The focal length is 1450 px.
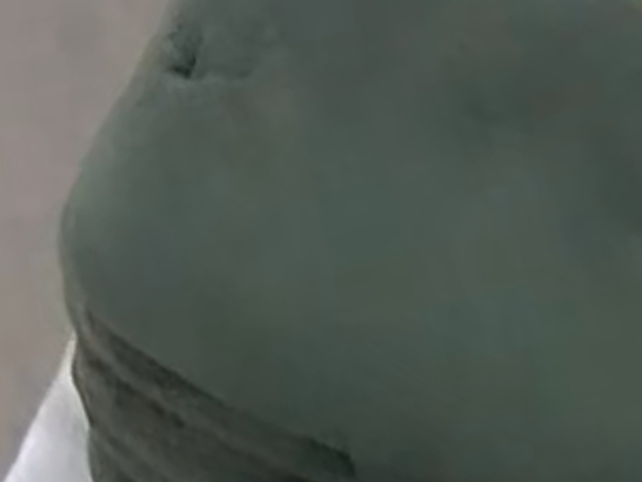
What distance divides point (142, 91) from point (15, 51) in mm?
671

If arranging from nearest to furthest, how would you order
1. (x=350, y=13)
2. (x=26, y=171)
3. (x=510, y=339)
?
(x=510, y=339) < (x=350, y=13) < (x=26, y=171)

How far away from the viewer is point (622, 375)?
94.4cm

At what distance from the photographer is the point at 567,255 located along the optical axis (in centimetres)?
97.9

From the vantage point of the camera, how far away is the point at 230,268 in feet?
3.20

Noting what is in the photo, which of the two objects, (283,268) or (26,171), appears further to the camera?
(26,171)

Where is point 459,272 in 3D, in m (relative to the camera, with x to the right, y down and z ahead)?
(0.092, 0.021, 0.978)

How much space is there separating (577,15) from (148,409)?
435 millimetres

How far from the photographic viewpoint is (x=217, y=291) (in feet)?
3.18

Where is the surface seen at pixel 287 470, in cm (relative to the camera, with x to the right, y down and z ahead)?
(-2.5, 16.5, 104.6)

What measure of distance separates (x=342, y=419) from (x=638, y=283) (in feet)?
0.70

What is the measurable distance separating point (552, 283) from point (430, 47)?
0.21 meters

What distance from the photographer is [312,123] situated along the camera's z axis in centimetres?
103.1

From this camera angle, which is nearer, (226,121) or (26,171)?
(226,121)

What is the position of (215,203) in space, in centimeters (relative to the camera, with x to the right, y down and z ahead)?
(-7.3, -2.6, 99.5)

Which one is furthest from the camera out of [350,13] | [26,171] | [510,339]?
[26,171]

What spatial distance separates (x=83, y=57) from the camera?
5.468ft

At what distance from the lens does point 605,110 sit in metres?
1.04

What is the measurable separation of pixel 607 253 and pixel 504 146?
110 mm

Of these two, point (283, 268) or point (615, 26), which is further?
point (615, 26)

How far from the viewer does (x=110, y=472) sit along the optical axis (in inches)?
48.49

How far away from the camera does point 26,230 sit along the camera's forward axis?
5.388 ft

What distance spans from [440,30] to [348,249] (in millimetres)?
199
